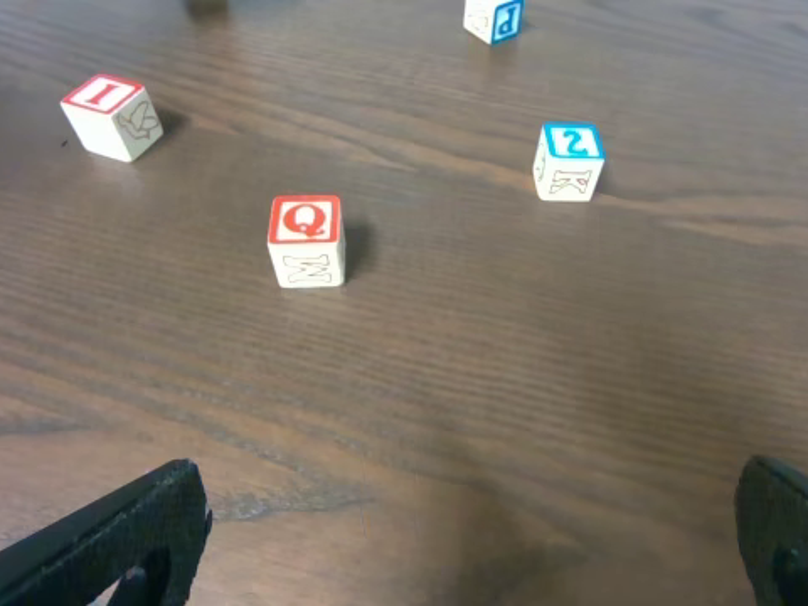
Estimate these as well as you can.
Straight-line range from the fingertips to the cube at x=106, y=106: 29.0 cm.
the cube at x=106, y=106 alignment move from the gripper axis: 18.4 cm left, then 4.6 cm up.
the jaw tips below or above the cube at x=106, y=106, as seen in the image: Below.
